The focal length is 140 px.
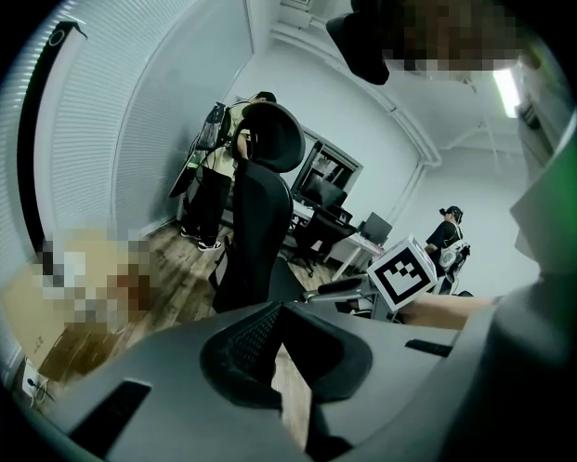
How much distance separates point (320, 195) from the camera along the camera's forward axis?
1932mm

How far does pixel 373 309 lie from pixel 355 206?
2468 millimetres

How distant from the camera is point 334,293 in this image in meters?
0.212

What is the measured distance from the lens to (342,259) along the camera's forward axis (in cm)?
270.7

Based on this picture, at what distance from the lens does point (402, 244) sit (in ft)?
0.463

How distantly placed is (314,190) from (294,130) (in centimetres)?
168.3

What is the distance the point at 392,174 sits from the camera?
84.39 inches

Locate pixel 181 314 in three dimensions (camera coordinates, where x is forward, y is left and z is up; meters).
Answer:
(0.700, 0.704, -0.553)

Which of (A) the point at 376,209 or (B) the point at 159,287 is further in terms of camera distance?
(A) the point at 376,209

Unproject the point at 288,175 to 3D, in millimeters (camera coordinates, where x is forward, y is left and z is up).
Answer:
(2161, -2, 896)

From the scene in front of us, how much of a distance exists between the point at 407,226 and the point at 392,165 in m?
1.179

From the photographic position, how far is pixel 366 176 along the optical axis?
2.131 metres

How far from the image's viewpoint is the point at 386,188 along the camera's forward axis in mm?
2236

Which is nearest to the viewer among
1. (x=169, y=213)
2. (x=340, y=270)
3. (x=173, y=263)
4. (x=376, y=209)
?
(x=173, y=263)

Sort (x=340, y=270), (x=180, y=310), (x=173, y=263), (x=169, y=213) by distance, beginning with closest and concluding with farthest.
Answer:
(x=180, y=310) → (x=173, y=263) → (x=169, y=213) → (x=340, y=270)

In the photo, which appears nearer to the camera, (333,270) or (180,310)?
(180,310)

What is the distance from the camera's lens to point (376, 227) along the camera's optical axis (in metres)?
2.296

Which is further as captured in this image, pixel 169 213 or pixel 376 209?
pixel 376 209

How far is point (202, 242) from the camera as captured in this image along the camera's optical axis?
1311 millimetres

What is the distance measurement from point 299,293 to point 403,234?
8.643 feet

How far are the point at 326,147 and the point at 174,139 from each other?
204.9cm

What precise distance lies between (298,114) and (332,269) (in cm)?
256.3

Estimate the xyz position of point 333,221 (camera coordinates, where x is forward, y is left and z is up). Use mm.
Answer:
(1421, -463, 97)
